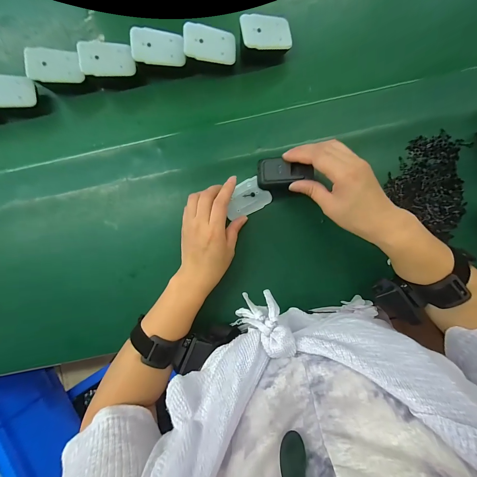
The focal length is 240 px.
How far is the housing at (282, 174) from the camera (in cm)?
29.7
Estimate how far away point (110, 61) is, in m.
0.313
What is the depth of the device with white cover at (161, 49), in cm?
31.4
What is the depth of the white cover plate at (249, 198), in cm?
34.3
